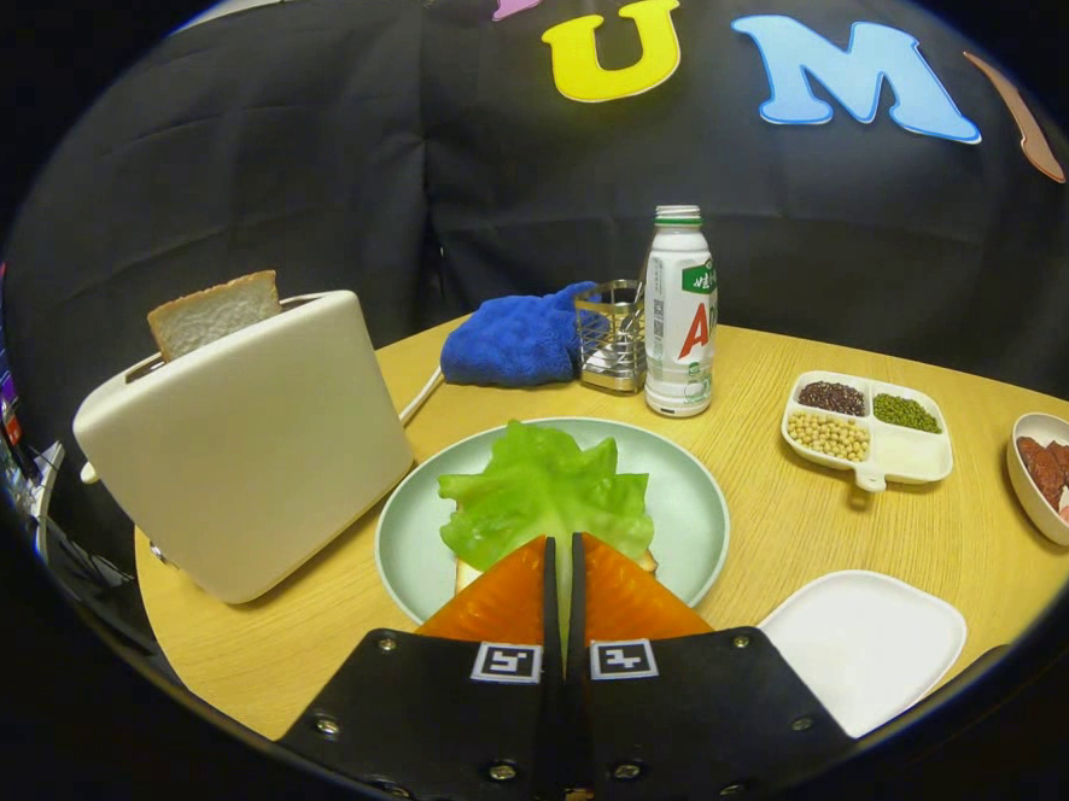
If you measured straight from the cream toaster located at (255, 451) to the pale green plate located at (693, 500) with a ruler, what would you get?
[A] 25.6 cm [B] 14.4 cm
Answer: [A]
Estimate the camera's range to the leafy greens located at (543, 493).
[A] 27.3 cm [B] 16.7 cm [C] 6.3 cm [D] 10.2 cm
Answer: [B]
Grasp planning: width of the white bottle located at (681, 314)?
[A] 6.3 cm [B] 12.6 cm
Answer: [A]
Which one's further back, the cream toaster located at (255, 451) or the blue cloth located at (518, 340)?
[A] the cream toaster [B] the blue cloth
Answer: [B]
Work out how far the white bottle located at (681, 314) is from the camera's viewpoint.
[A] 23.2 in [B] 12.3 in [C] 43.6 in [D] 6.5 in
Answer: [B]
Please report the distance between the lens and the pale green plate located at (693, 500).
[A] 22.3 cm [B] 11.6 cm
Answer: [A]
